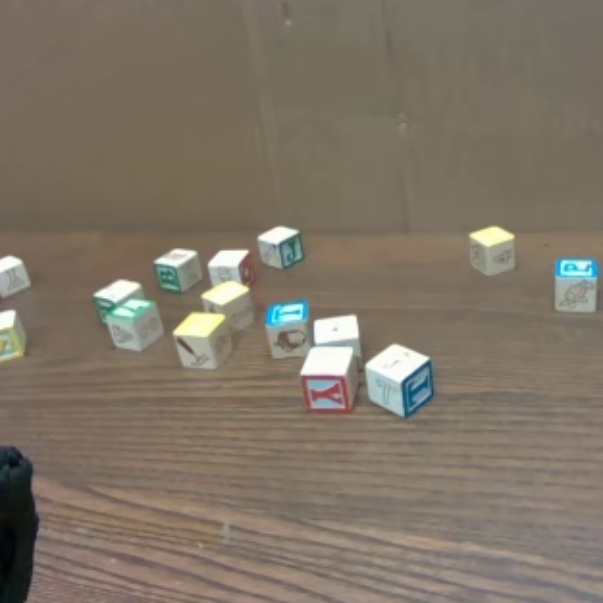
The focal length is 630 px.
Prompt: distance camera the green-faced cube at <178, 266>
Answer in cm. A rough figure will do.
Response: 57

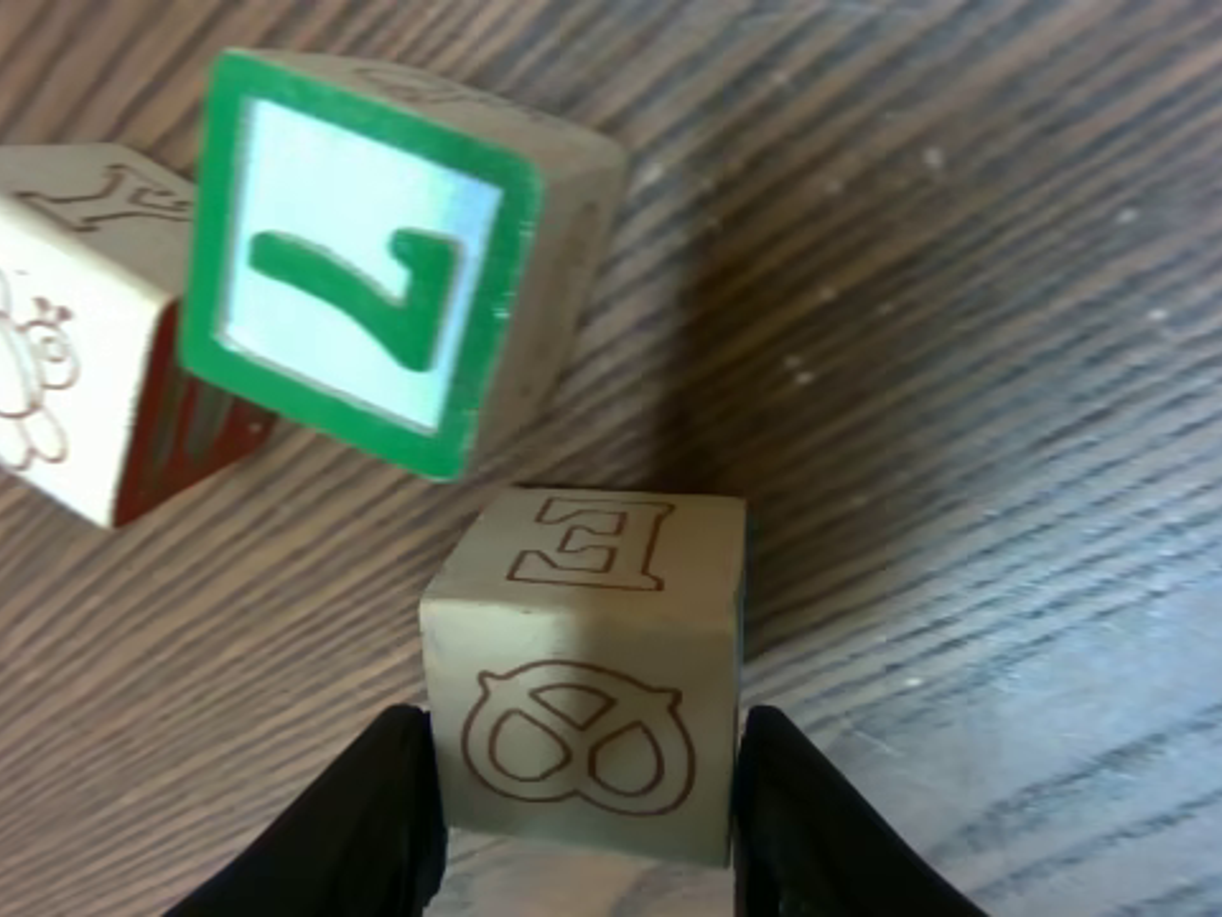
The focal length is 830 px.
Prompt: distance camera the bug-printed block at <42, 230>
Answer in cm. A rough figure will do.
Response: 8

